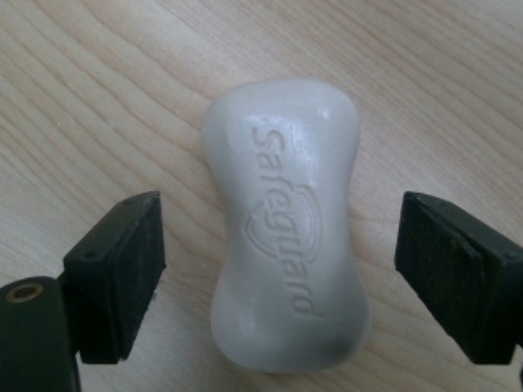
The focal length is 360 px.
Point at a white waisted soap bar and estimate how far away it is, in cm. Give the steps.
Position in the image: (280, 131)
Opposite edges: (279, 80), (292, 370)
Apparent size = sqrt((292 - 279)^2 + (370 - 80)^2) = 290 px
True size: about 9.0 cm
Distance = focal length * true size / apparent size = 360 * 9.0 / 290 = 11.2 cm
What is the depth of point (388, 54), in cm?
13.3
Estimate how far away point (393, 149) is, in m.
0.132
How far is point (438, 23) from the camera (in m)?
0.133
